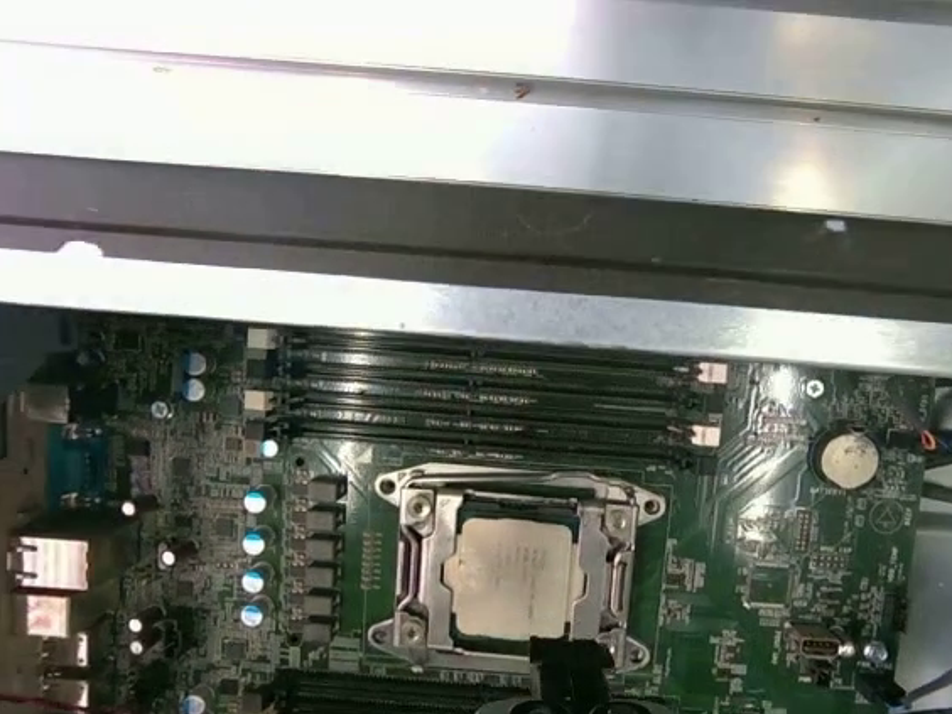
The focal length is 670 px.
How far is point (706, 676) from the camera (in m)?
0.25
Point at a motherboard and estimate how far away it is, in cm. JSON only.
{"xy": [345, 520], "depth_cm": 24.3}
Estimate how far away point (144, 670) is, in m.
0.25
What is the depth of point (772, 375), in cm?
23.6
